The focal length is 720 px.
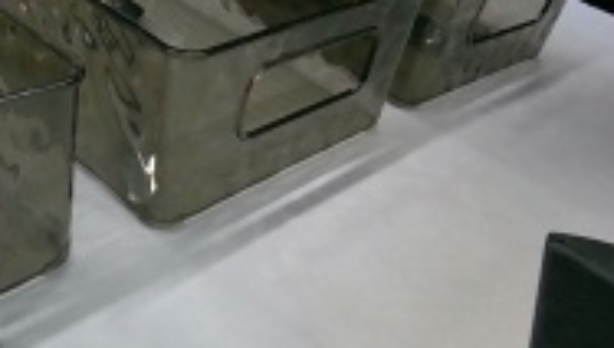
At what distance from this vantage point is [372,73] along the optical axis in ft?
1.094

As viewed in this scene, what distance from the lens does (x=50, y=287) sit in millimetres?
235

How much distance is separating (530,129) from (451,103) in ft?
0.145

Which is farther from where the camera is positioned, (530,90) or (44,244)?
(530,90)

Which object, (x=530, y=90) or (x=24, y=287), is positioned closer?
(x=24, y=287)

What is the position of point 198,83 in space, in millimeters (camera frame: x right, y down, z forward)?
(-37, -30, 238)

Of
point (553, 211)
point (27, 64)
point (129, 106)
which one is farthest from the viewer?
point (553, 211)

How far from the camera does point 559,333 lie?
3.75 inches

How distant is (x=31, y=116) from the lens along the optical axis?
0.194 metres

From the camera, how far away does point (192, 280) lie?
10.02 inches

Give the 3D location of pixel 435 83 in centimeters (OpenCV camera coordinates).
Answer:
(6.7, -4.8, 39.9)

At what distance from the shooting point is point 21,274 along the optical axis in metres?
0.226

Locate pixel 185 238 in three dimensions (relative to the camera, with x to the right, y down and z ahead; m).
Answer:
(-0.047, 0.025, 0.272)

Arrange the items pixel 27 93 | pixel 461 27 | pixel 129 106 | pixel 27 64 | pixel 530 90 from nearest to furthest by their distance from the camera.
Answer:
pixel 27 93 < pixel 27 64 < pixel 129 106 < pixel 461 27 < pixel 530 90

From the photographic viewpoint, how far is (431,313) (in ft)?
0.890

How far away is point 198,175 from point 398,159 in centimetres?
12.1

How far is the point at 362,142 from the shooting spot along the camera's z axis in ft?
1.177

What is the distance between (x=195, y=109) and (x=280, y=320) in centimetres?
7.9

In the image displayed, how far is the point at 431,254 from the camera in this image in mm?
299

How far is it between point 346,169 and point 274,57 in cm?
8.9

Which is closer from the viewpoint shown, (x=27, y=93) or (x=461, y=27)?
(x=27, y=93)

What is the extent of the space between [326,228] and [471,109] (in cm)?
15.1
